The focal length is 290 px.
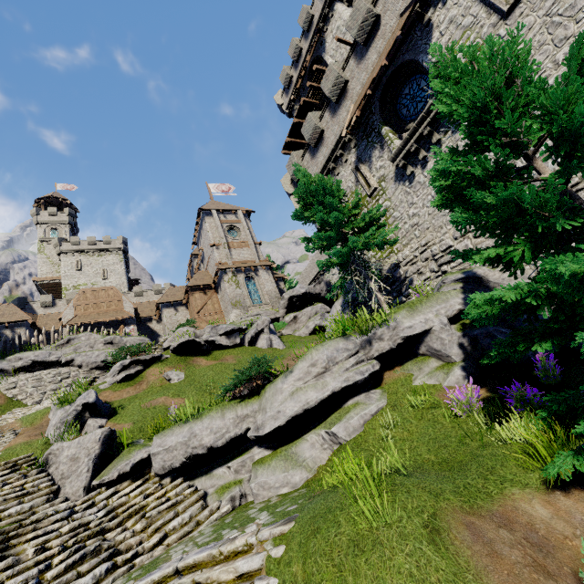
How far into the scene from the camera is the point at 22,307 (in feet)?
135

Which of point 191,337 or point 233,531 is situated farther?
point 191,337

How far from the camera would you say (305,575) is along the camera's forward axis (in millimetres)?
3410

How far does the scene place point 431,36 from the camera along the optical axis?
12.9 metres

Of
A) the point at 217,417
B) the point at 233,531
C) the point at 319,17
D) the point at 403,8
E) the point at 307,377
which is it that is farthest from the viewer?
the point at 319,17

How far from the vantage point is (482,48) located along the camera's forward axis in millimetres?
5215

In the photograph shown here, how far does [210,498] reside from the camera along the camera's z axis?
25.8ft

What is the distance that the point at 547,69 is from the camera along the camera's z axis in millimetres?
9750

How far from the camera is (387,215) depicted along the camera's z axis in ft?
52.9

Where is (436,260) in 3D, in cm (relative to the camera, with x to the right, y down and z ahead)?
(662, -144, 1337)

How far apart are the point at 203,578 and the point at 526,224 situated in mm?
6748

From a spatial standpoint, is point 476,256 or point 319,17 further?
point 319,17

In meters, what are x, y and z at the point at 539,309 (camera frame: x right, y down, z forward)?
(3.11, 0.22, 3.67)

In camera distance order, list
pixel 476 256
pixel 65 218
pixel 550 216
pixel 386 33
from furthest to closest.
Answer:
pixel 65 218
pixel 386 33
pixel 476 256
pixel 550 216

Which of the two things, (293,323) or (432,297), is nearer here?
(432,297)

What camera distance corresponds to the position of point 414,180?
47.4 feet

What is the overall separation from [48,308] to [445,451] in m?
53.6

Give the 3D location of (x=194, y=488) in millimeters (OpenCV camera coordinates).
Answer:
(-2665, 5393, 8008)

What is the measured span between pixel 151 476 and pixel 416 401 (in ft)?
26.1

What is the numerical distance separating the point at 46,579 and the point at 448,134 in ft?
59.7

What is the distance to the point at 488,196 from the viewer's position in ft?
12.1

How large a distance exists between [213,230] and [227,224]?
6.69 ft

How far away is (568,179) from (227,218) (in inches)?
1423
